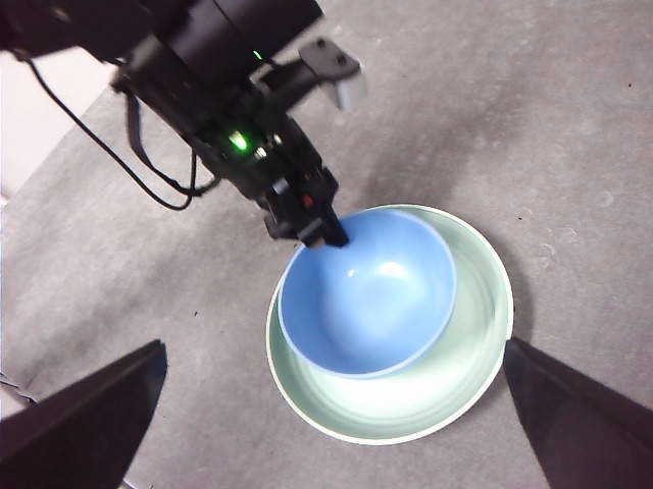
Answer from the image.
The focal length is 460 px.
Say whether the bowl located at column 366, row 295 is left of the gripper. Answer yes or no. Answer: No.
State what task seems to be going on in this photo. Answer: A robot arm seems to be placing a bowl into a dish or lifting it out.
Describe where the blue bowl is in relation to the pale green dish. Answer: The blue bowl is resting tilted inside the pale green dish.
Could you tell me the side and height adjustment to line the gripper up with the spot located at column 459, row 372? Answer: Right 3.6 inches; down 5.5 inches.
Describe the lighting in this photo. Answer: The scene is brightly lit, with a shiny reflection inside the blue bowl and soft shadows on the grey surface.
